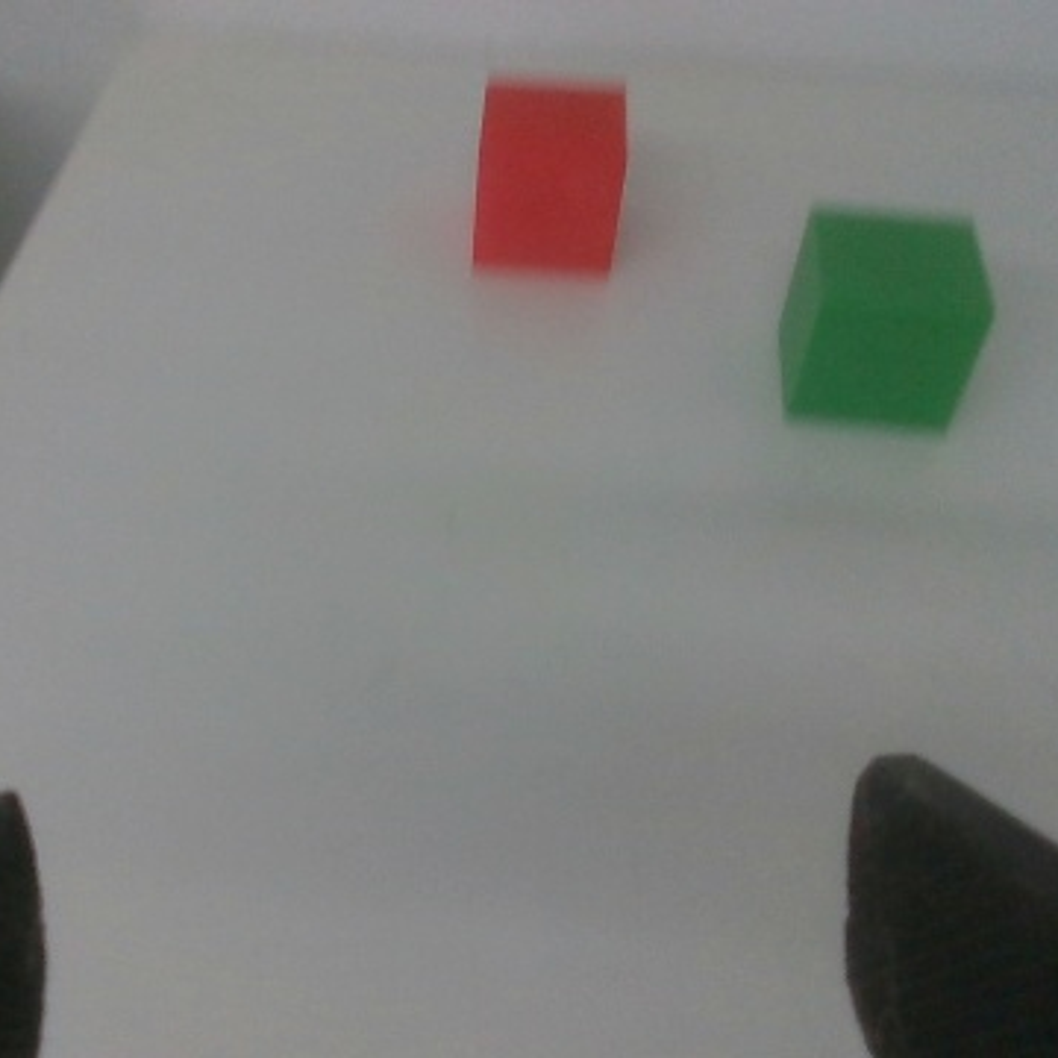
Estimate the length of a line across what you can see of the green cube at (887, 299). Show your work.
True span ≈ 6.3 cm
Edges: (878, 422), (894, 217)
Span in the image = sqrt((894 - 878)^2 + (422 - 217)^2) = 206 px
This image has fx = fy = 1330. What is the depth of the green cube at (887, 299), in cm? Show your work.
Depth = focal length * true span / span in the image = 1330 * 6.3 / 206 = 40.7 cm
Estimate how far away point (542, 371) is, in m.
0.44
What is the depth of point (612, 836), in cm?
32.5
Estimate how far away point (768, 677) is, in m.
0.36
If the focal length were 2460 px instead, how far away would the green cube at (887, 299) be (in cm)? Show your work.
Depth = focal length * true span / span in the image = 2460 * 6.3 / 206 = 75.2 cm
